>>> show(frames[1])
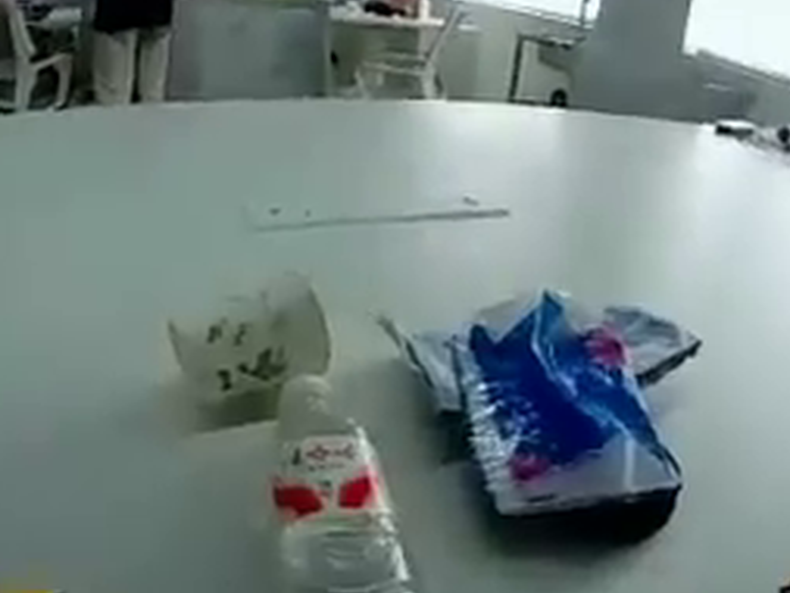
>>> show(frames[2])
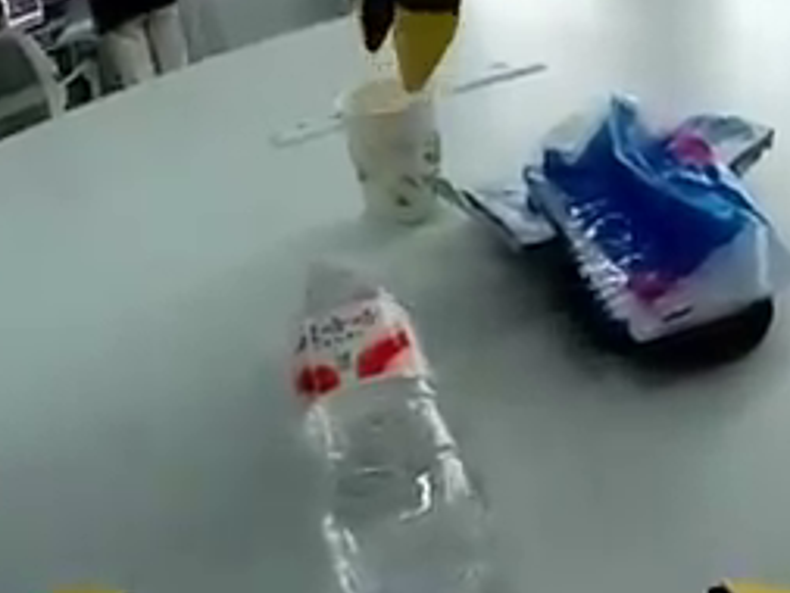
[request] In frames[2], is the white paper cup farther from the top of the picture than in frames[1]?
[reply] no
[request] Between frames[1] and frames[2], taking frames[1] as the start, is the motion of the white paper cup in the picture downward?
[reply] no
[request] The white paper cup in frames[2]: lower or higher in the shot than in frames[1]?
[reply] higher
